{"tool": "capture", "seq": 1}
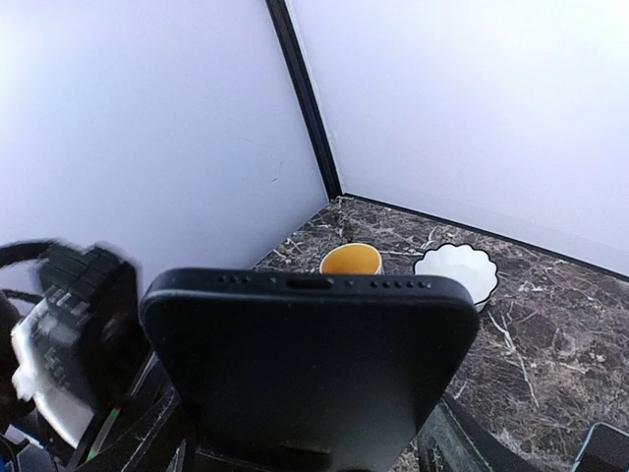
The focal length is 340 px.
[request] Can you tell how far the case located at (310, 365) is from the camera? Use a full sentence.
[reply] The estimated depth of the case located at (310, 365) from the camera is 6.9 cm.
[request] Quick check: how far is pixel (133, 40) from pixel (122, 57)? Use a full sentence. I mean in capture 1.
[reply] Taking depth into account, pixel (133, 40) and pixel (122, 57) are 3.6 cm apart.
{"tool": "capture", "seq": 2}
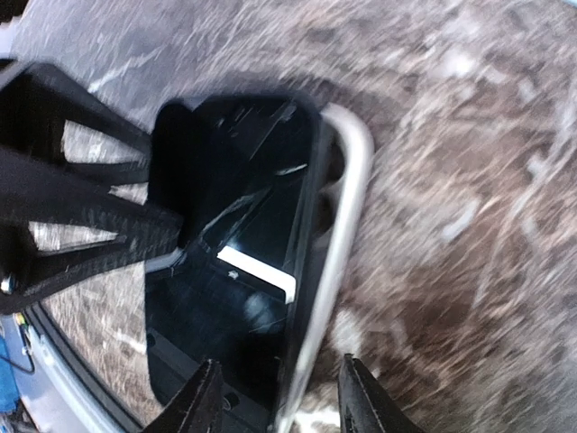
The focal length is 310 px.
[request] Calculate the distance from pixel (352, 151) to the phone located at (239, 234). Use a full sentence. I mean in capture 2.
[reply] Measured in 3D, the distance from pixel (352, 151) to the phone located at (239, 234) is 4.4 cm.
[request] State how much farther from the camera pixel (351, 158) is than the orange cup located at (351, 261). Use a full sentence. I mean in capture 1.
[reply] Measured from the camera, pixel (351, 158) sits behind the orange cup located at (351, 261) by 28.8 cm.
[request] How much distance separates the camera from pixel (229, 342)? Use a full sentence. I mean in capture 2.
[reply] Pixel (229, 342) has a depth from the camera of 10.2 cm.
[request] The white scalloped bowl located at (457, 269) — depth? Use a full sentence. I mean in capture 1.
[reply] The camera depth at the white scalloped bowl located at (457, 269) is 52.6 cm.
